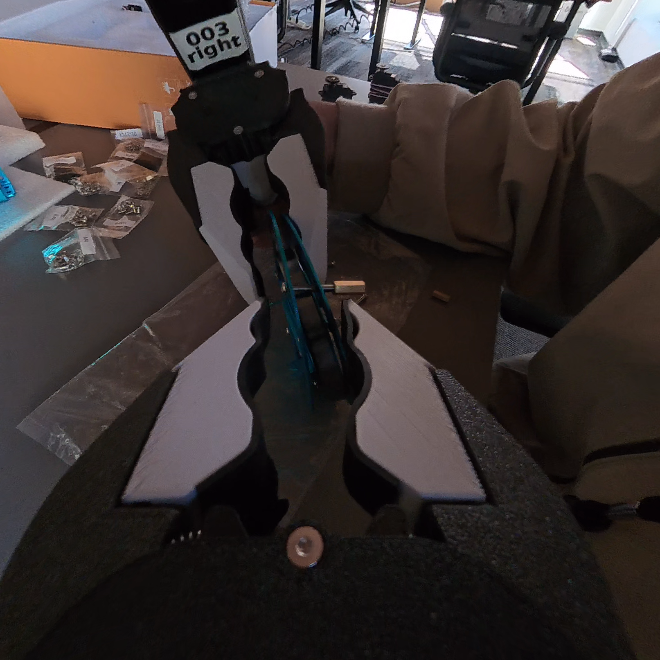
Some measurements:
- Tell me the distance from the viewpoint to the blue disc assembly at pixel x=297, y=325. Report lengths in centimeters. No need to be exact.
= 15
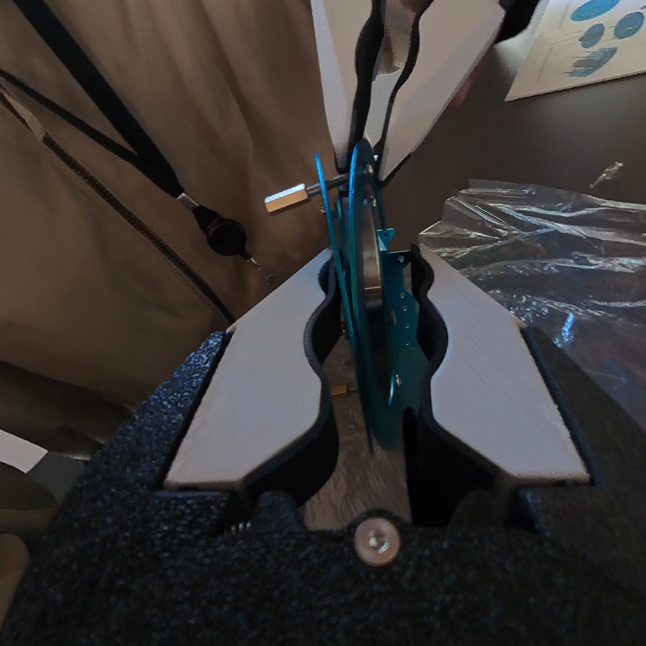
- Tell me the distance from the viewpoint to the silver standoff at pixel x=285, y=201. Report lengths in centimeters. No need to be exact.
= 14
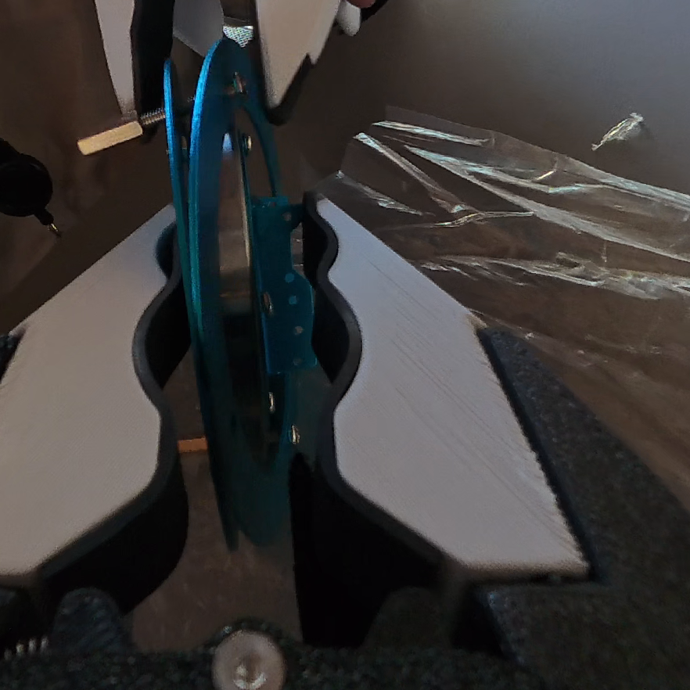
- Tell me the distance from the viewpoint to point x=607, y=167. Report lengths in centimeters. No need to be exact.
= 24
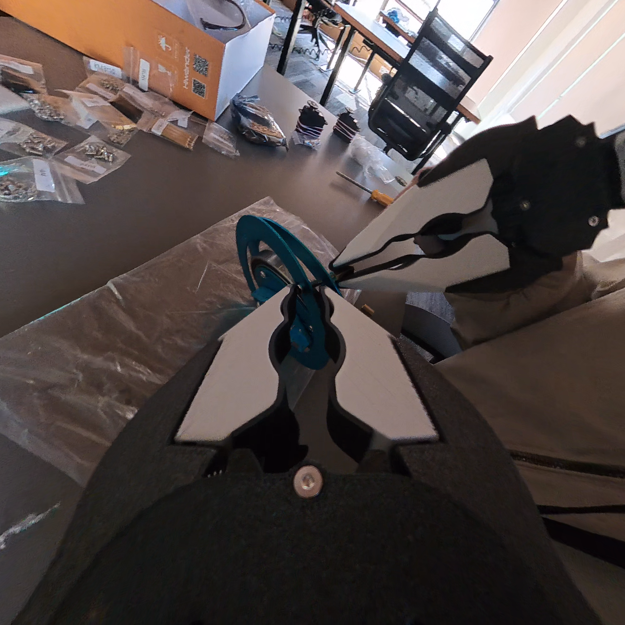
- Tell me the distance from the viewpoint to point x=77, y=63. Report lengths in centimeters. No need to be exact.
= 31
